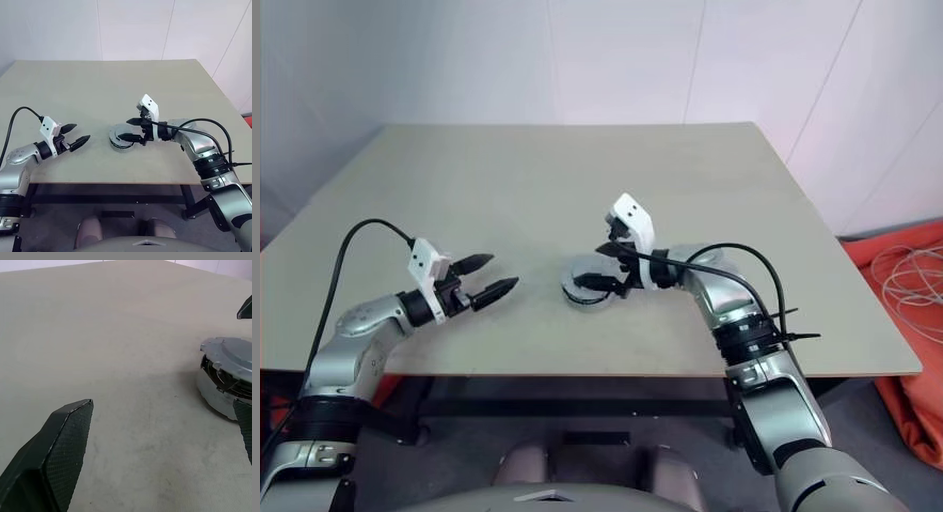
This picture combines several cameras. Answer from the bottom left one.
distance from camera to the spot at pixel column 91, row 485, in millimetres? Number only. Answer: 138
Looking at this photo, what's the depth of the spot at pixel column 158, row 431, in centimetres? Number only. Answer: 17
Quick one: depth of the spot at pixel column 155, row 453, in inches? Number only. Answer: 6
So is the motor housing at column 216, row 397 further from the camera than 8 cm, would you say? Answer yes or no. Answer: yes
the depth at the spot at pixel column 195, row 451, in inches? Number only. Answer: 6
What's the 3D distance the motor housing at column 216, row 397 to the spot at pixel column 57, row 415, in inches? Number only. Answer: 6
